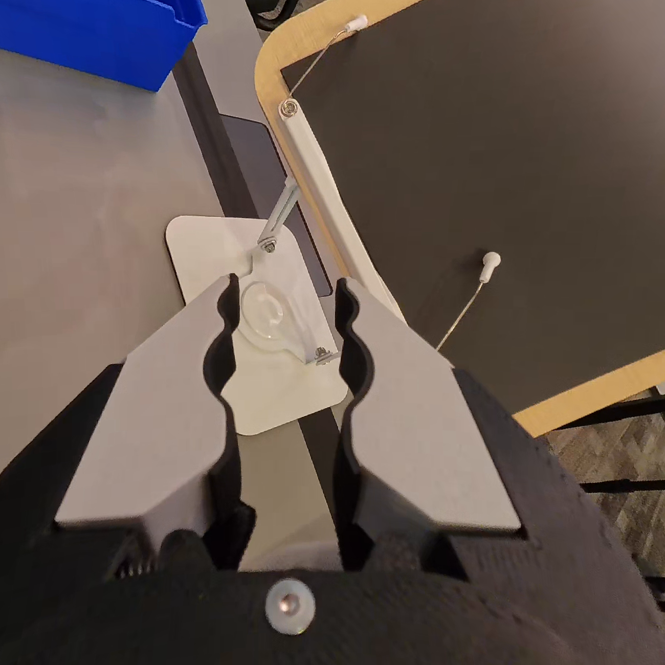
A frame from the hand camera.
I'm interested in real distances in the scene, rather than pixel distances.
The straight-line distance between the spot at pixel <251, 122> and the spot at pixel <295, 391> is 360 millimetres.
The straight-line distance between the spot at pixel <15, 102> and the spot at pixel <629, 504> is 3438 millimetres.
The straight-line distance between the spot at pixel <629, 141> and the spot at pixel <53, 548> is 381 millimetres.
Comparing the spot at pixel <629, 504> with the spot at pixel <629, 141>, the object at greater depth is the spot at pixel <629, 504>.
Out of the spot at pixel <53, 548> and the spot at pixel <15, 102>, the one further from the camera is the spot at pixel <15, 102>.
